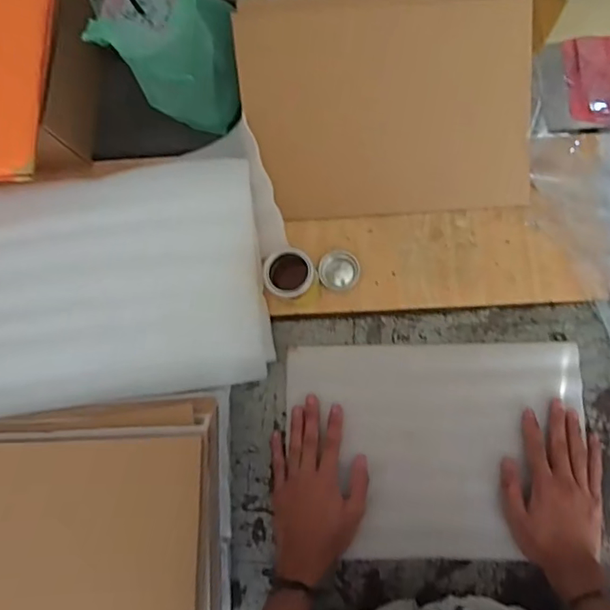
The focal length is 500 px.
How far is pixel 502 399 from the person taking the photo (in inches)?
21.90

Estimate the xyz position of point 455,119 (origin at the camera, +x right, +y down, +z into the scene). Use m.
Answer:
(0.183, -0.224, 0.571)

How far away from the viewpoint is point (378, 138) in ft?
1.952

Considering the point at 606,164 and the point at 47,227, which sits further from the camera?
the point at 47,227

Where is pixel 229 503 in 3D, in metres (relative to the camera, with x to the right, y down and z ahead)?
(-0.077, 0.218, 0.580)

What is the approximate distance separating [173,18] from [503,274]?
18.34 inches

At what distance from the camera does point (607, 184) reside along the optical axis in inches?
22.18

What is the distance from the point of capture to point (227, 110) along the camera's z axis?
635mm

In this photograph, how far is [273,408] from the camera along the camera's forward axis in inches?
23.98

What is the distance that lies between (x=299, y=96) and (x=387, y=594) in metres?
0.567

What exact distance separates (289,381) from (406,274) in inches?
7.51

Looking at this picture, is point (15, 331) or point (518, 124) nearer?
point (518, 124)

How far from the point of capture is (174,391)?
1.978 feet

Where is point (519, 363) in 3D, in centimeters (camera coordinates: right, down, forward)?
(25.4, 6.6, 55.9)

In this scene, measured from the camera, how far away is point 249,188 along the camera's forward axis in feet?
1.985

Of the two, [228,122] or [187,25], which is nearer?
[187,25]

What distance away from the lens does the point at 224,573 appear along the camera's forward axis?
0.555 meters

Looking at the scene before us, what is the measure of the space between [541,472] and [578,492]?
0.130ft

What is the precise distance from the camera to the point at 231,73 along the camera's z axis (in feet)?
2.016

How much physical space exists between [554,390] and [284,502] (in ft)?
1.063

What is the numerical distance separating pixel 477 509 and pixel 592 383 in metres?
0.194
